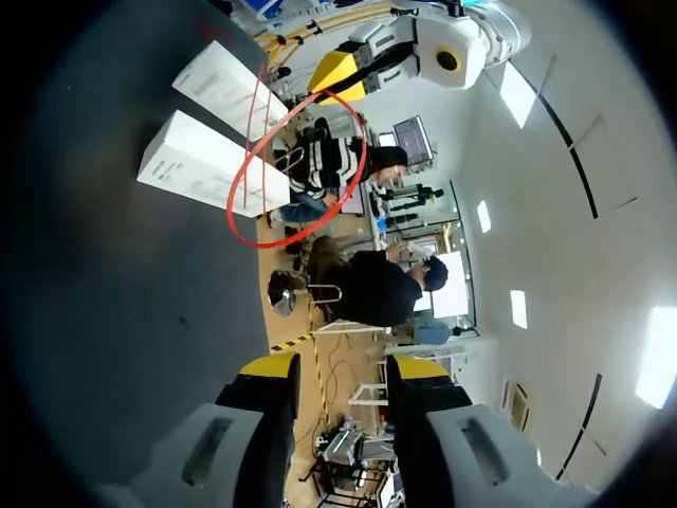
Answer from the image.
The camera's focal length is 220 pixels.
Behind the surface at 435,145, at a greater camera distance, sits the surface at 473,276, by one hundred three centimetres.
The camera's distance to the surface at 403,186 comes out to four hundred eighty-seven centimetres.
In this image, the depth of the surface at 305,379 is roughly one hundred seventy-eight centimetres.
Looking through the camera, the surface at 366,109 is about two hundred seventy-five centimetres away.
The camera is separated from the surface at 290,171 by one hundred fifteen centimetres.
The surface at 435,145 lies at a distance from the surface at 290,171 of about three hundred seventy-eight centimetres.
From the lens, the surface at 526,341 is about two hundred thirty-three centimetres away.
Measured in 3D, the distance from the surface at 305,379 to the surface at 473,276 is four hundred sixty-six centimetres.
